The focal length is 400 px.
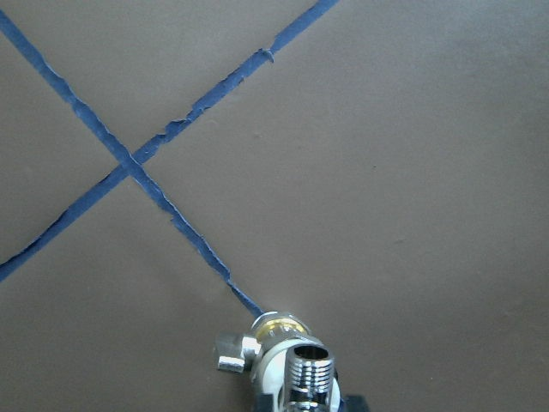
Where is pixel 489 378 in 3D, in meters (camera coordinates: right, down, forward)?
(0.151, 0.122, 0.279)

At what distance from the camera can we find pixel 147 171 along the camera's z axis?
0.276 meters

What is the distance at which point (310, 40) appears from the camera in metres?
0.292

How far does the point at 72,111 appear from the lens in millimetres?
277

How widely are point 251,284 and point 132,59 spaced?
0.180 metres

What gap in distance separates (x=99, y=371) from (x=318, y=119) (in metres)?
0.228

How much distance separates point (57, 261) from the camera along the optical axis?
0.267 m

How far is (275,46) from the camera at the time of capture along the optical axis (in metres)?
0.290

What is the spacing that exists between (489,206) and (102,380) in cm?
29.6

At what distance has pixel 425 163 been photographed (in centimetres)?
29.0

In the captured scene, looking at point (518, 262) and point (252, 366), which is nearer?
point (252, 366)

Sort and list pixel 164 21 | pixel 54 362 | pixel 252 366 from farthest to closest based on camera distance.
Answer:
pixel 164 21 → pixel 54 362 → pixel 252 366

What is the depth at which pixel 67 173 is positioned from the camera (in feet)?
0.894

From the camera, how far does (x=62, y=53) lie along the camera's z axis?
280 mm

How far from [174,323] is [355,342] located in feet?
0.410

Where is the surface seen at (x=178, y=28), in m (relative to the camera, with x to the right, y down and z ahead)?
(-0.070, -0.127, 0.287)

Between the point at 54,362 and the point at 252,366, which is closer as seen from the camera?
the point at 252,366

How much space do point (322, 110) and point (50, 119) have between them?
0.191m

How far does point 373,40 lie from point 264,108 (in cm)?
9.7

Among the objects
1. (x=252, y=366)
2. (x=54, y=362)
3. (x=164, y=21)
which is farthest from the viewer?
(x=164, y=21)

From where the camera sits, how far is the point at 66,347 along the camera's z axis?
0.862 feet

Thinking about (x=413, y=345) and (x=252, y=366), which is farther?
(x=413, y=345)

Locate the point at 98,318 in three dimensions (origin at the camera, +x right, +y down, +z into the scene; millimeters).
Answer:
(-119, 77, 266)
